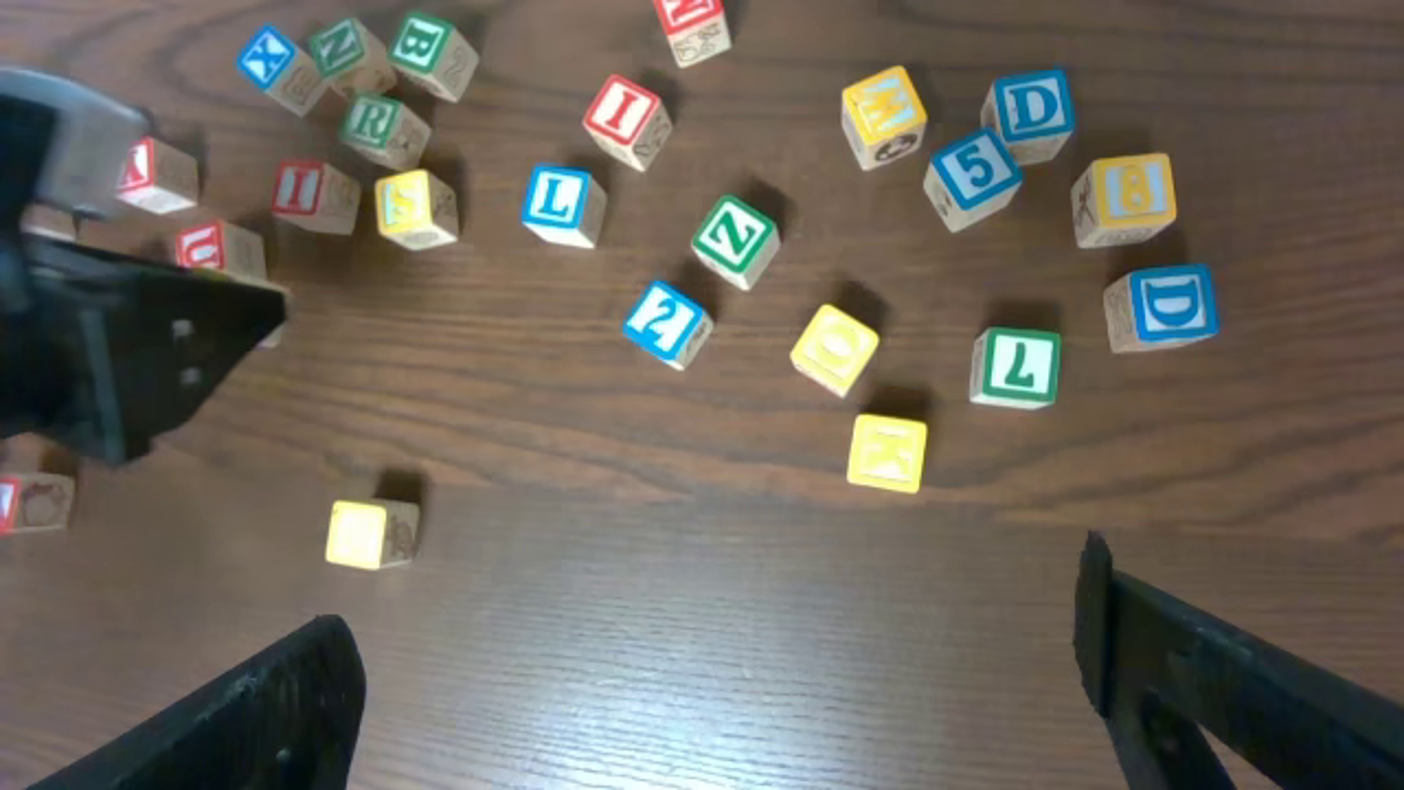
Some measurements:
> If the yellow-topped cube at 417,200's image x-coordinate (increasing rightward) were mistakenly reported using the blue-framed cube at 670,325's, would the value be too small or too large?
Too large
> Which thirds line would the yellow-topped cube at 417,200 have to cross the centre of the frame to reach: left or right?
Right
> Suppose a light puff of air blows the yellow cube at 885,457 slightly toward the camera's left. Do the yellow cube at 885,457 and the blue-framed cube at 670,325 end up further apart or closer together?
Closer together
